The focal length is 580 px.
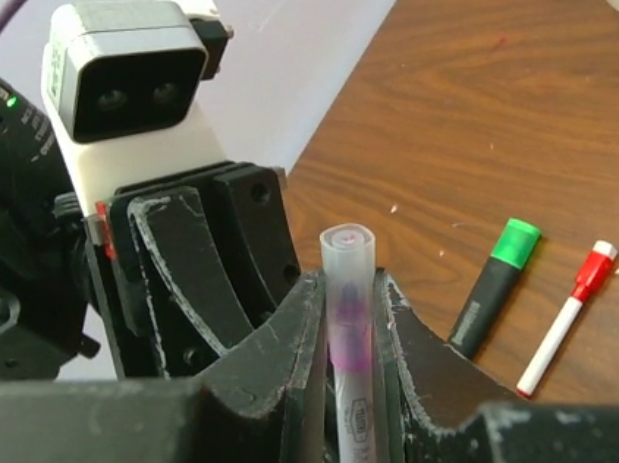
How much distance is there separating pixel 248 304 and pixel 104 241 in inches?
2.13

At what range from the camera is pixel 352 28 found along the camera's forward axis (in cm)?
76.2

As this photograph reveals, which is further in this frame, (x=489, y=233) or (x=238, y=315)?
(x=489, y=233)

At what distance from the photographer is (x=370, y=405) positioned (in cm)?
16.6

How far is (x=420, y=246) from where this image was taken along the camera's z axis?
1.616ft

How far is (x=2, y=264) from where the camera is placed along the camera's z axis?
27.2cm

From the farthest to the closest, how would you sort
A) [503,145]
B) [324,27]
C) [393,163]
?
1. [324,27]
2. [393,163]
3. [503,145]

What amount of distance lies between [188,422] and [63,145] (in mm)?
183

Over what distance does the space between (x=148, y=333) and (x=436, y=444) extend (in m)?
0.18

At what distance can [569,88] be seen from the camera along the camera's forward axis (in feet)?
1.47

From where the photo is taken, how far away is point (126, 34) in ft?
0.58

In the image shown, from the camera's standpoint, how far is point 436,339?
0.10 meters

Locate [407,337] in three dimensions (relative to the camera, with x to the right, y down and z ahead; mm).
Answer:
(17, 18, 99)

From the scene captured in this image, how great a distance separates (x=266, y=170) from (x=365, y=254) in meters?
0.08

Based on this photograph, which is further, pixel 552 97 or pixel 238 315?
pixel 552 97

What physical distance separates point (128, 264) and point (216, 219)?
0.113ft

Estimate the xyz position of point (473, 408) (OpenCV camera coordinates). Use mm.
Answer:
(20, 21, 69)

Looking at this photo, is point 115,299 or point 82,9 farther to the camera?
point 115,299

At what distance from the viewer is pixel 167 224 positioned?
19.2 cm

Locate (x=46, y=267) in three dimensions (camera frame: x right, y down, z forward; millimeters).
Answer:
(-118, 16, 268)

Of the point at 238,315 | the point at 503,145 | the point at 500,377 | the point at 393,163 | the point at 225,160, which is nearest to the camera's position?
the point at 238,315

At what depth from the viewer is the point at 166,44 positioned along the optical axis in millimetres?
180
